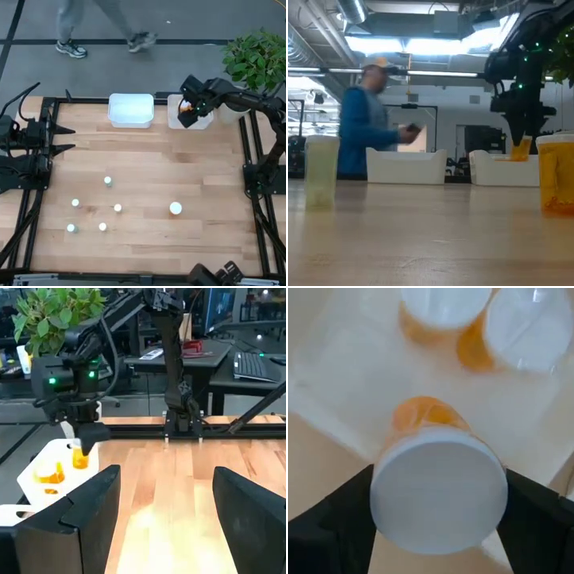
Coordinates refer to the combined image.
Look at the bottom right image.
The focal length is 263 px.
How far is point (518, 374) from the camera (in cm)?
20.1
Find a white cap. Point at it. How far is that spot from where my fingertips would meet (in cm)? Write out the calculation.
Where the fingertips would meet: pixel (435, 479), depth ~ 10.9 cm
White cap: pixel (437, 486), depth ~ 8.4 cm
Forward = object depth - fingertip depth = 8.4 - 10.9 = -2.5 cm
Right of the fingertips ~ -0.2 cm
Down from the fingertips ~ -0.2 cm
Straight-line distance = sqrt(forward**2 + right**2 + down**2) = sqrt((-2.5)**2 + (-0.2)**2 + (-0.2)**2) = 2.5 cm
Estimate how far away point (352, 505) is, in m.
0.071
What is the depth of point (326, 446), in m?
0.199
